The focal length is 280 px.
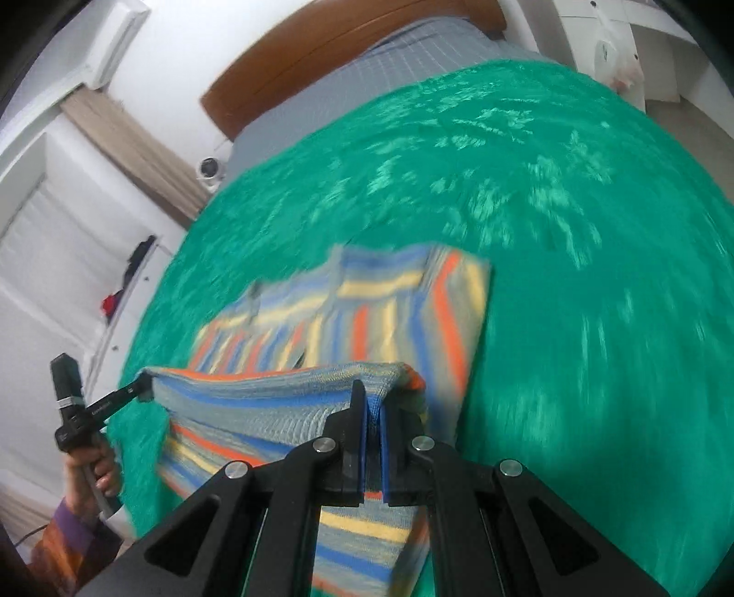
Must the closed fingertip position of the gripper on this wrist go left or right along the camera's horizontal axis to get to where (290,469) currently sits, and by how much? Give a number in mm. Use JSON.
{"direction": "left", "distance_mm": 23}

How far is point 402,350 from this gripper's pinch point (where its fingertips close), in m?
0.07

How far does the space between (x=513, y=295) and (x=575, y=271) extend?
0.05 metres

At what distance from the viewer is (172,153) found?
1580mm

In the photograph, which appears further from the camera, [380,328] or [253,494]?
[380,328]

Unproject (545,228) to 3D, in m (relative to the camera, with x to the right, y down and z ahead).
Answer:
(0.132, -0.066, 0.177)

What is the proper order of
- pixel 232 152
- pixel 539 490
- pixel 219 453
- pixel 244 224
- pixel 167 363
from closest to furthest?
pixel 539 490 < pixel 219 453 < pixel 167 363 < pixel 244 224 < pixel 232 152

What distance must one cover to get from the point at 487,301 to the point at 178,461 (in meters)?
0.38

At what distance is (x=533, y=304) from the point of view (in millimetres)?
160

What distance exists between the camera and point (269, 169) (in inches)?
28.98

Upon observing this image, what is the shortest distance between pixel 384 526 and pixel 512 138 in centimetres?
37.2

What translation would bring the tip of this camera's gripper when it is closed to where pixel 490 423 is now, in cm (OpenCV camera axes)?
(6.7, 2.4, 1.3)

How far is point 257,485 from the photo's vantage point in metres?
0.06

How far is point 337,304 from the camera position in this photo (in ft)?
0.82

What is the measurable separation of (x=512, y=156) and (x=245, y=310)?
14.12 inches

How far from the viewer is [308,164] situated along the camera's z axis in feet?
1.80

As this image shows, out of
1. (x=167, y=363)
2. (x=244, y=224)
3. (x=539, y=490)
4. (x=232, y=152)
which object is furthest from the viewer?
(x=232, y=152)

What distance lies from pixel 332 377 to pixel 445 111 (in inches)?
17.50

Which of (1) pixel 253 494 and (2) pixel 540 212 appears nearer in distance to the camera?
(1) pixel 253 494

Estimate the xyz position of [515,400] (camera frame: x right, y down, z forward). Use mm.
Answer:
(82, 48, 141)

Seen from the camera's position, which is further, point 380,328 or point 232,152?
point 232,152

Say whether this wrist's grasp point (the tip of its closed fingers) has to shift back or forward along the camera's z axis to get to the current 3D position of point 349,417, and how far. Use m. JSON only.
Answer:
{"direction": "back", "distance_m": 0.036}

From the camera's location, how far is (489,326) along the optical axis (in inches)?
6.73

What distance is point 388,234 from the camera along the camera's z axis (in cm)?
27.0

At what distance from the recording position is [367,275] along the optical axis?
0.25 m

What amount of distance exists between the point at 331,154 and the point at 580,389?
56.0 centimetres

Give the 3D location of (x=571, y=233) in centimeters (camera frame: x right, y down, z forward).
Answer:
(14.7, -6.0, 16.2)
